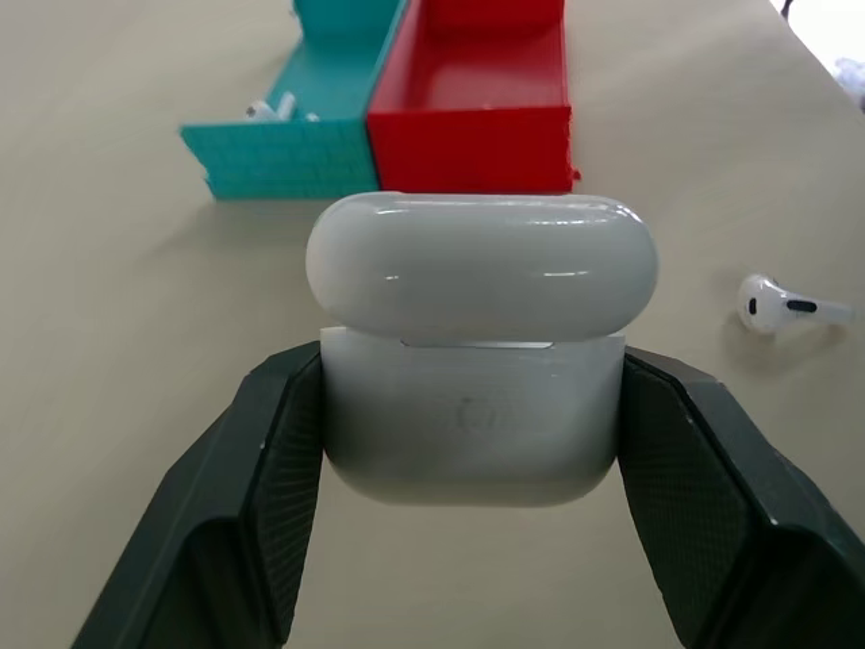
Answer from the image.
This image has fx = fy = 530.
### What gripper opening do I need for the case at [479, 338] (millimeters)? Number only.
50

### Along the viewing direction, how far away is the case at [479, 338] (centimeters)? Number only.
8.1

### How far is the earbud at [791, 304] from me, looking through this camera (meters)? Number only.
0.208

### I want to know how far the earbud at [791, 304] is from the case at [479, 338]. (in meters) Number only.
0.187

